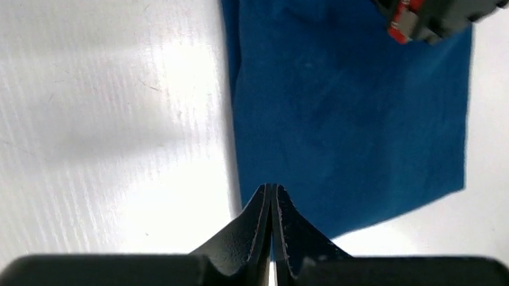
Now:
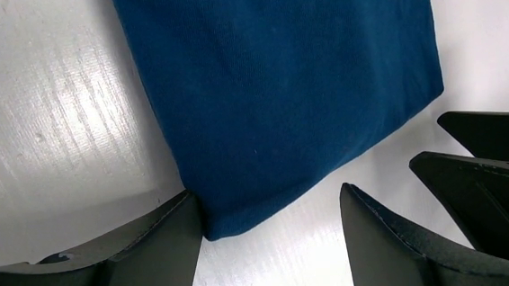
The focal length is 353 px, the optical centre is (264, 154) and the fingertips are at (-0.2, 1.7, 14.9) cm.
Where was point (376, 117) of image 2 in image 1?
[387, 207]
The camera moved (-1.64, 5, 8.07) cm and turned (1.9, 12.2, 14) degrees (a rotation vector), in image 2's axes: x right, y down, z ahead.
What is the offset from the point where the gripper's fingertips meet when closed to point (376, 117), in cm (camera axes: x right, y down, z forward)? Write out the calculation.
Match in image 1: (387, 207)
Lens distortion: small
With the camera's turn undone = (387, 207) rotated by (-1.9, -12.2, -14) degrees = (318, 195)
Disparity in y = 195 − 117 = 78 px
Pixels from centre = 195 − 154 = 41 px
Depth = (focal length × move down − pixels from centre × move ahead) ÷ disparity = (353 × 5 − 41 × 8.07) ÷ 78 = (1765 − 330.87) ÷ 78 = 1434.13 ÷ 78 = 18.4 cm
Right of the camera = (x − centre x) × depth ÷ focal length = (376 − 264) × 18.4 ÷ 353 = 5.8 cm
Down from the camera = (y − centre y) × depth ÷ focal length = (117 − 154) × 18.4 ÷ 353 = -1.9 cm
Offset = (right, down, depth) − fingertips = (5.8, -1.9, 18.4) − (-0.2, 1.7, 14.9) = (6.0, -3.6, 3.5) cm
Between the fingers? no
